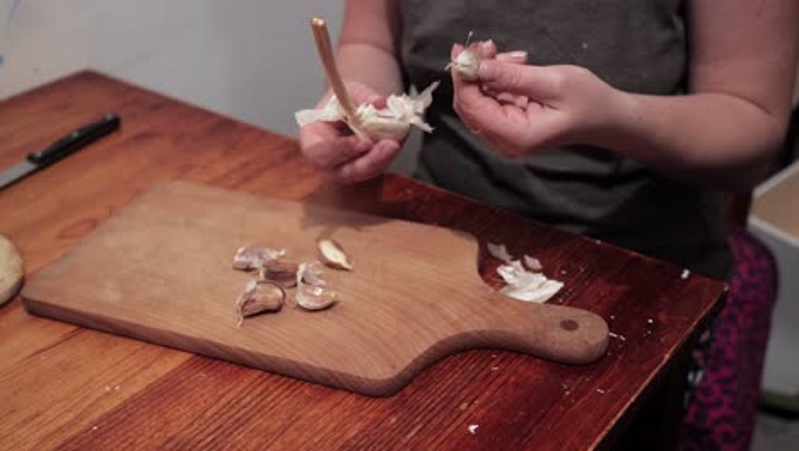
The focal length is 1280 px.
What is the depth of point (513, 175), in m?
0.99
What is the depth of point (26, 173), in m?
0.97
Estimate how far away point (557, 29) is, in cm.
94.3
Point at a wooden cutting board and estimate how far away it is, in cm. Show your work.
Pixel: (325, 347)
Edge pixels: (43, 270), (606, 332)
Size in the image = √((606 − 43)² + (332 − 270)²) = 566 px
Actual size ≈ 36.0 cm
Distance from the camera = focal length × actual size ÷ size in the image = 1280 × 36.0 ÷ 566 = 81.4 cm
